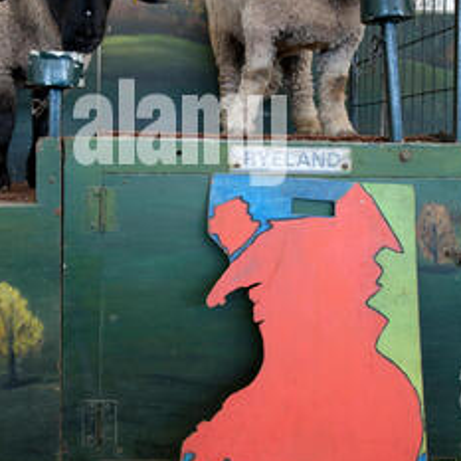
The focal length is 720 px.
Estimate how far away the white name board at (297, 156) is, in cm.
170.3
